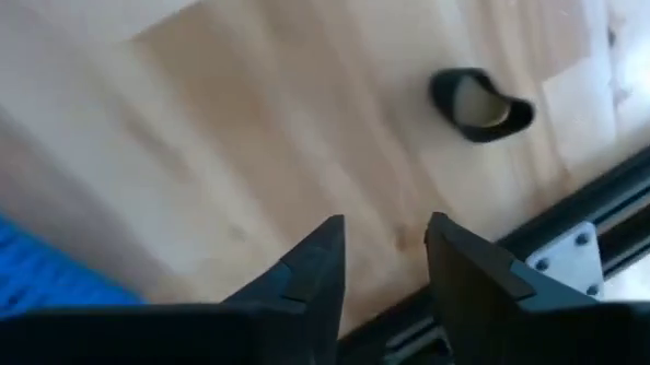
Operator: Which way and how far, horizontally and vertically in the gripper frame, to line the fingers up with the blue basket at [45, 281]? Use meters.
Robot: 0.134 m to the left, 0.035 m down.
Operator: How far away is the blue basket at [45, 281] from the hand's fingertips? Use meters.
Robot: 0.139 m.
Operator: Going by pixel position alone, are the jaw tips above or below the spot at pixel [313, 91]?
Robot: Below.
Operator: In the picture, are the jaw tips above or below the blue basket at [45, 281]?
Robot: Above.
